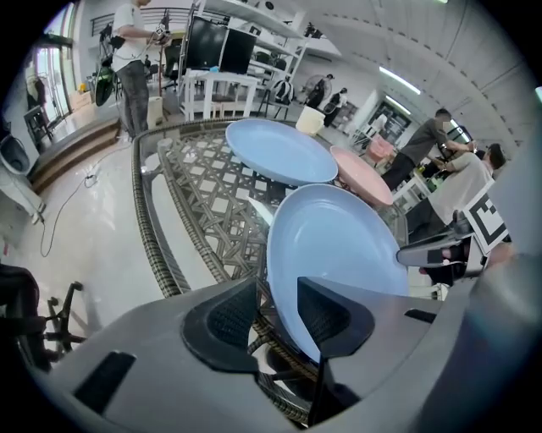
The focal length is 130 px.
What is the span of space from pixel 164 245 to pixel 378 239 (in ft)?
0.96

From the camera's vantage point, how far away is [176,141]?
0.683 feet

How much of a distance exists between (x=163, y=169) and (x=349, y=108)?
19.671 feet

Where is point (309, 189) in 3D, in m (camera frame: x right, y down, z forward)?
(0.046, -0.034, 0.164)

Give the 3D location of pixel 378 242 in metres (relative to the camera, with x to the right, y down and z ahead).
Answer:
(0.166, 0.043, 0.172)

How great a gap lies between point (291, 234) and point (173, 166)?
0.724 ft

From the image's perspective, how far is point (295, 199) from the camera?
158 millimetres

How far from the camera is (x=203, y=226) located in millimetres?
143

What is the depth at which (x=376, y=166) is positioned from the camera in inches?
110.25

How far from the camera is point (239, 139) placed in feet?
0.78

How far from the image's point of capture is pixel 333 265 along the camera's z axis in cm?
14.7

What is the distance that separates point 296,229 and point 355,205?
12.6 cm

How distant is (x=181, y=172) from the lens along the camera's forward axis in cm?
17.3

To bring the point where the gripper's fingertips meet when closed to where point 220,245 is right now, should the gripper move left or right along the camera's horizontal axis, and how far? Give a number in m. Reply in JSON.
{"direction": "left", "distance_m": 0.070}

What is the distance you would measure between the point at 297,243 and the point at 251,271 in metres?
0.07

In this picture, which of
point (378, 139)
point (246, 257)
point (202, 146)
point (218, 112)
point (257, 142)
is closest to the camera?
point (246, 257)

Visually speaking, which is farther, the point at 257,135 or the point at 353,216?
the point at 257,135

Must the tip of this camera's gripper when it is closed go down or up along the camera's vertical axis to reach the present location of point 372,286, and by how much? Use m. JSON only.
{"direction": "down", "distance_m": 0.047}

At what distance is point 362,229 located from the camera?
18.5 centimetres

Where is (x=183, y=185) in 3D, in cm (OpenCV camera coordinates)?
(-13.4, -4.4, 16.2)

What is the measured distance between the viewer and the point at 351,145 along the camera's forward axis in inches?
131.28

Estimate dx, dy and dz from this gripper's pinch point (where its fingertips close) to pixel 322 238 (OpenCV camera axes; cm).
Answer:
(5.3, -2.3, 4.8)

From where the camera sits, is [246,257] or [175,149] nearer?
[246,257]

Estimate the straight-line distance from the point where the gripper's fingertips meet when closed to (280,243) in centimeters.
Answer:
3.9

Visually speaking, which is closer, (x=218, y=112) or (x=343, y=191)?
(x=343, y=191)

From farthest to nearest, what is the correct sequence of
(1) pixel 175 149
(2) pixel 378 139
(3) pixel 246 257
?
(2) pixel 378 139 → (1) pixel 175 149 → (3) pixel 246 257

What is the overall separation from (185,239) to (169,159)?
16.1cm
